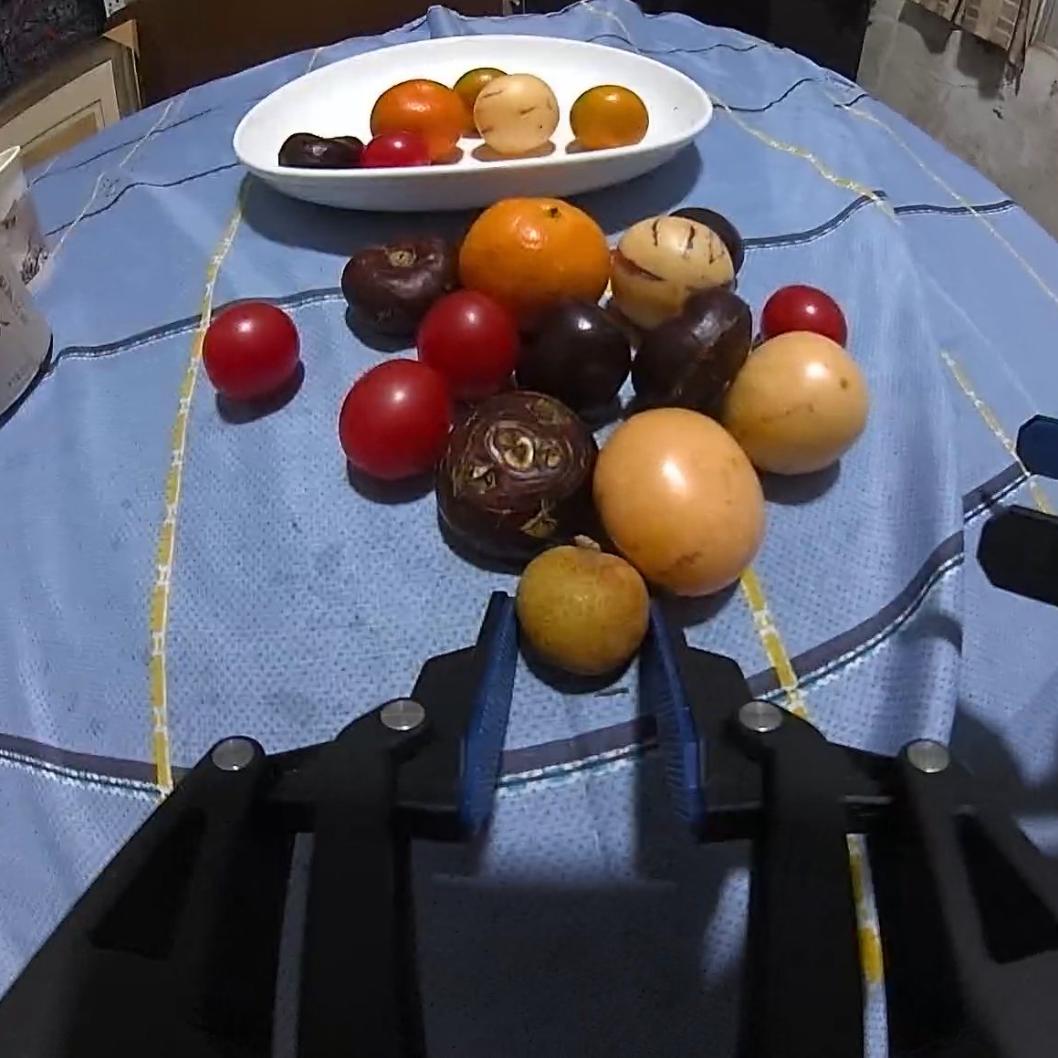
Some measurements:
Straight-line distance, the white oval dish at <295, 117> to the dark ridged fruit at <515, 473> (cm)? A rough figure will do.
A straight line from the white oval dish at <295, 117> to the dark ridged fruit at <515, 473> would be 29 cm long.
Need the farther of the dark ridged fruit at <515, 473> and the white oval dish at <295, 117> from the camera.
Between the dark ridged fruit at <515, 473> and the white oval dish at <295, 117>, the greater distance from the camera belongs to the white oval dish.
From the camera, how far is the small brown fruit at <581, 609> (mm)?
From the lens, the small brown fruit at <581, 609> is about 108 mm away.
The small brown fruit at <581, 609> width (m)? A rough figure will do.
The small brown fruit at <581, 609> measures 0.03 m across.
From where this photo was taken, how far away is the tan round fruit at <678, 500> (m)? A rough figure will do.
The distance from the camera to the tan round fruit at <678, 500> is 0.11 m.
